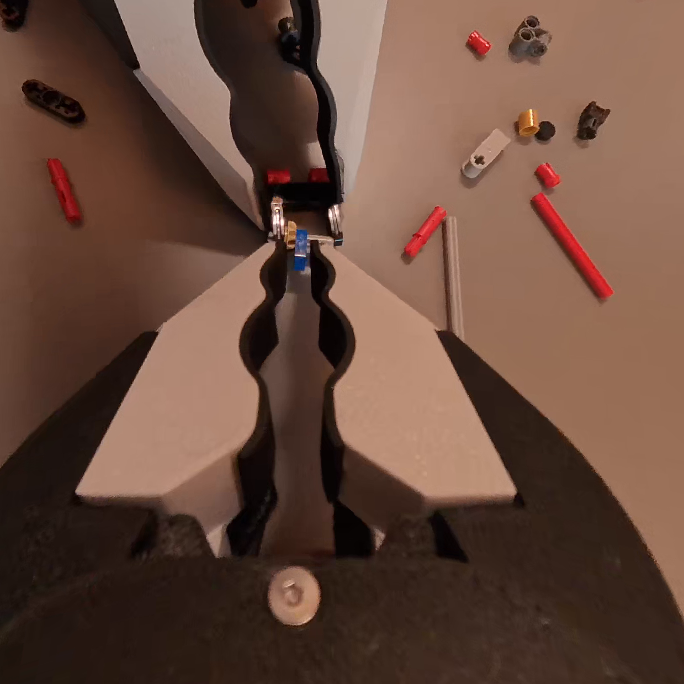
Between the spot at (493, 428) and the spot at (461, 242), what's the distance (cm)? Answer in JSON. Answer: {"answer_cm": 11.2}
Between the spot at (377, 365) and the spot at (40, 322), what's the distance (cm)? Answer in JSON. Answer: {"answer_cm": 12.0}
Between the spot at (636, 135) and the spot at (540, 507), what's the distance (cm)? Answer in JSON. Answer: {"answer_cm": 20.1}
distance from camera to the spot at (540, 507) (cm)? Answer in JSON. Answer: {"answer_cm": 6.9}
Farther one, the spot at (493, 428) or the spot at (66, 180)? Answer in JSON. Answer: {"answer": "spot at (66, 180)"}
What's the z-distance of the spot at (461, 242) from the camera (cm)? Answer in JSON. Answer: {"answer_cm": 17.6}
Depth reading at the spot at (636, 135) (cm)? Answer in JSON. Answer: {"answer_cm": 20.0}
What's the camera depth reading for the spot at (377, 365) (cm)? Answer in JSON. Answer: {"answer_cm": 8.8}
